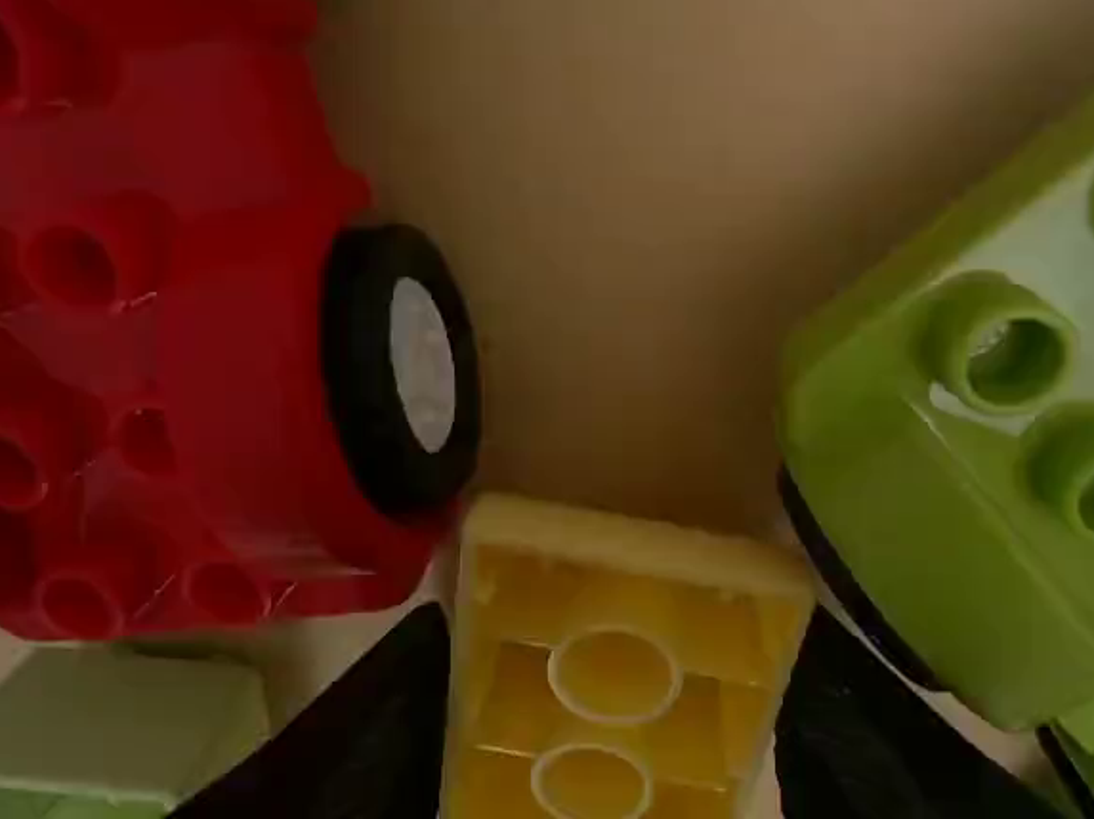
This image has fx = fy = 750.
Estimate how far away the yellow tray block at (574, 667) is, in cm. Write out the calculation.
Real span ≈ 3.2 cm
Endpoints: (455, 654), (783, 690)
Span in the image = √((783 − 455)² + (690 − 654)²) = 330 px
Depth = focal length × real span ÷ span in the image = 750 × 3.2 ÷ 330 = 7.3 cm
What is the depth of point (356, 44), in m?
0.073
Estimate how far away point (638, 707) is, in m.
0.071
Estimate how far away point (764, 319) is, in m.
0.081
